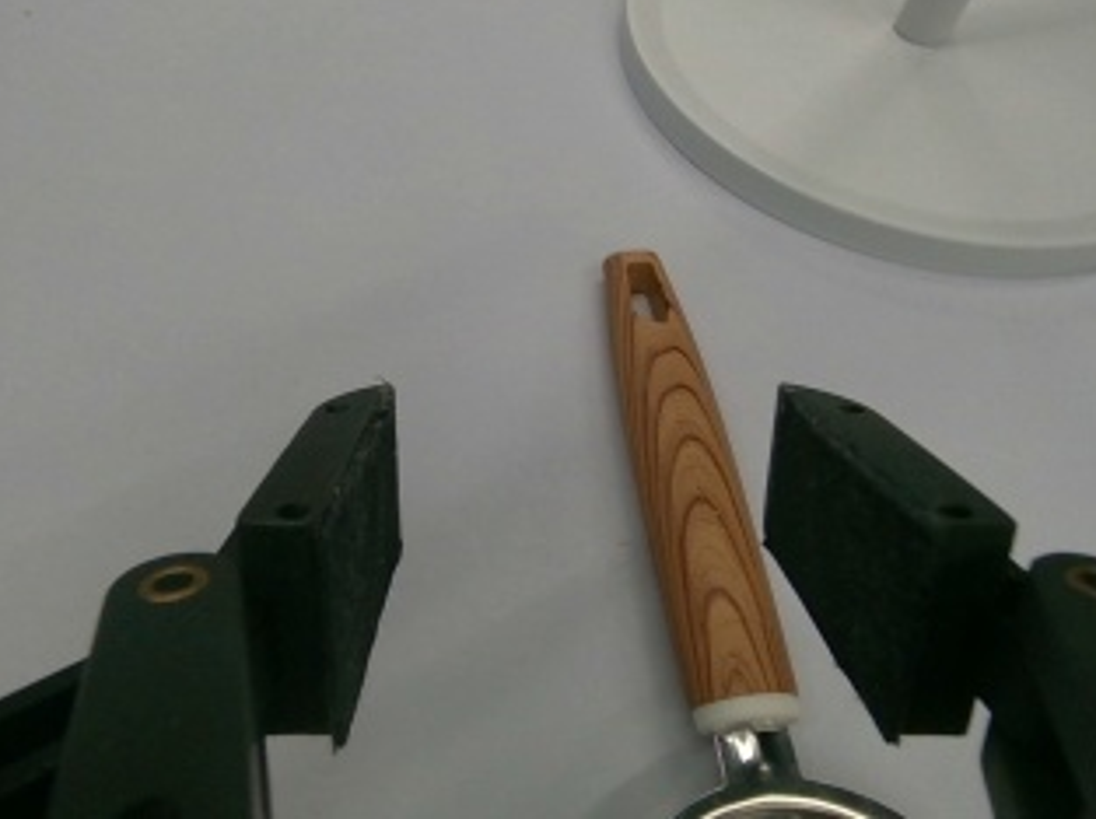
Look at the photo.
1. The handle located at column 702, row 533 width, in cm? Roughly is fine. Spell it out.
two centimetres
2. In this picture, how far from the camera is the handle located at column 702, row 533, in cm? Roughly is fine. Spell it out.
fifteen centimetres
